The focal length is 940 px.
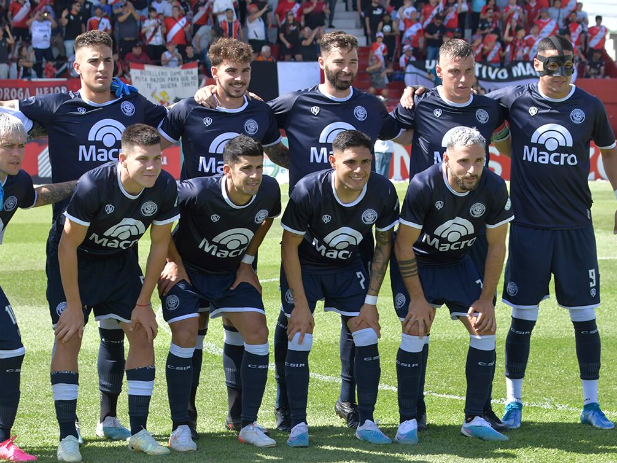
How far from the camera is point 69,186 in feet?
19.1

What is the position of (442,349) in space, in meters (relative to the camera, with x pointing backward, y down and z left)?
(-8.61, 1.07, -1.22)

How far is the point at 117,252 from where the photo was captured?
5812 mm

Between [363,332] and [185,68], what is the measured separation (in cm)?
1949

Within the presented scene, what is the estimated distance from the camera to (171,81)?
2438 centimetres

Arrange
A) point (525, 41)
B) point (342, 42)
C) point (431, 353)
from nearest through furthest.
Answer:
point (342, 42) < point (431, 353) < point (525, 41)

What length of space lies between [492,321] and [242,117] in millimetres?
2143

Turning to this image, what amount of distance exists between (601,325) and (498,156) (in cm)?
1502

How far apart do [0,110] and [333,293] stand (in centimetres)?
245

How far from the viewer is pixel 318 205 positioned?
581 cm

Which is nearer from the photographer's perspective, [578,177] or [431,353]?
[578,177]

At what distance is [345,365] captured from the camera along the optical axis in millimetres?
6505

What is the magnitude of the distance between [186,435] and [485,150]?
2.69 metres

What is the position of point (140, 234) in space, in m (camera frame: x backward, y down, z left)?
(-5.70, 0.02, 1.02)

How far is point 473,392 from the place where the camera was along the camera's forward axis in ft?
19.6

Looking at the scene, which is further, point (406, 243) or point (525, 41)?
point (525, 41)

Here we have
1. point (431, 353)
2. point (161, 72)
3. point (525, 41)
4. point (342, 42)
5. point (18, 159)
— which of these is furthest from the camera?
point (525, 41)

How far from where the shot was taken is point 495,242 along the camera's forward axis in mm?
5962

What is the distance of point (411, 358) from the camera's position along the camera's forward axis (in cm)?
591

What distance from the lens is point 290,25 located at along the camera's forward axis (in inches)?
1046

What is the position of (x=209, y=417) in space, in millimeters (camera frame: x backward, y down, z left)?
(-6515, 1282, 687)

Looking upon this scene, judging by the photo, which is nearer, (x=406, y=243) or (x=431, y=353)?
(x=406, y=243)

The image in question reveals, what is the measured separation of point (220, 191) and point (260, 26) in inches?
850
